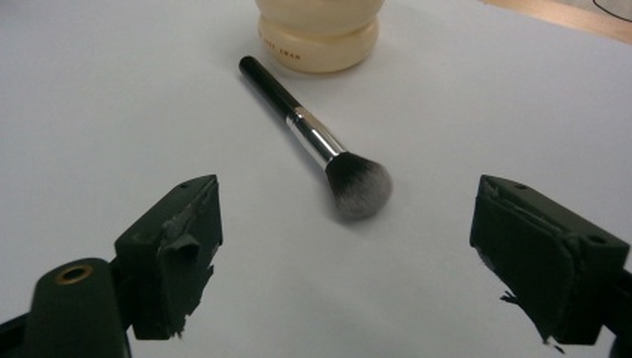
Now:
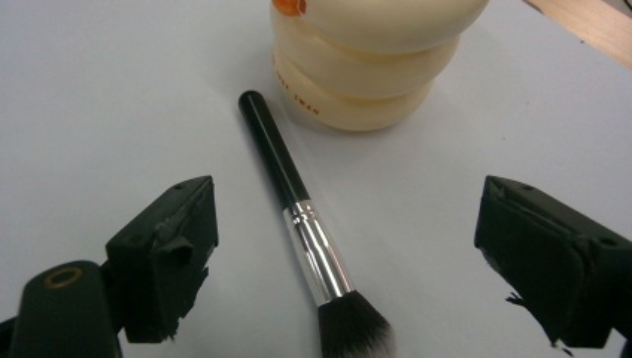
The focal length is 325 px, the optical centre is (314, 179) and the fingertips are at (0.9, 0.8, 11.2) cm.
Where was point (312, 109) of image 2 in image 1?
[294, 56]
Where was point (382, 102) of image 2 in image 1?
[349, 35]
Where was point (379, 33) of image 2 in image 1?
out of view
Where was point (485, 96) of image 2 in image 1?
[422, 41]
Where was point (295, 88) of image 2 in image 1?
[279, 44]
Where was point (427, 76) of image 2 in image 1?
[376, 6]
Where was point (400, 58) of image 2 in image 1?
out of view
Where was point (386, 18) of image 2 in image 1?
out of view
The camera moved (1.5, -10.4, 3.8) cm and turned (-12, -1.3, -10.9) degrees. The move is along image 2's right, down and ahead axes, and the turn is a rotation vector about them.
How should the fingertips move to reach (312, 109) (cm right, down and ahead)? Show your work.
Same point in image 1: (294, 56)
Lens distortion: small
Corrected for the turn = (294, 56) rotated by (12, 1.3, 10.9) degrees = (333, -31)
Parallax in y = -31 − 109 = -140 px
Pixels from centre = -31 − 179 = -210 px
Depth = (focal length × move down − pixels from centre × move ahead) / parallax = (325 × (-10.4) − (-210) × 3.8) / (-140) = (-3380 − (-798)) / (-140) = -2582 / (-140) = 18.4 cm
Right of the camera = (x − centre x) × depth / focal length = (312 − 314) × 18.4 / 325 = -0.1 cm
Down from the camera = (y − centre y) × depth / focal length = (109 − 179) × 18.4 / 325 = -4.0 cm
From the fingertips = (right, down, depth) − fingertips = (-0.1, -4.0, 18.4) − (0.9, 0.8, 11.2) = (-1.0, -4.8, 7.2) cm
If I closed now, would that point be between the fingertips? no
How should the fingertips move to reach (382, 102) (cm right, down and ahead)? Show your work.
Same point in image 1: (349, 35)
Lens distortion: small
Corrected for the turn = (349, 35) rotated by (12, 1.3, 10.9) degrees = (398, -45)
Parallax in y = -45 − 102 = -147 px
Pixels from centre = -45 − 179 = -224 px
Depth = (focal length × move down − pixels from centre × move ahead) / parallax = (325 × (-10.4) − (-224) × 3.8) / (-147) = (-3380 − (-851.2)) / (-147) = -2528.8 / (-147) = 17.2 cm
Right of the camera = (x − centre x) × depth / focal length = (382 − 314) × 17.2 / 325 = 3.6 cm
Down from the camera = (y − centre y) × depth / focal length = (102 − 179) × 17.2 / 325 = -4.1 cm
From the fingertips = (right, down, depth) − fingertips = (3.6, -4.1, 17.2) − (0.9, 0.8, 11.2) = (2.7, -4.9, 6.0) cm
If I closed now, would that point be between the fingertips? no
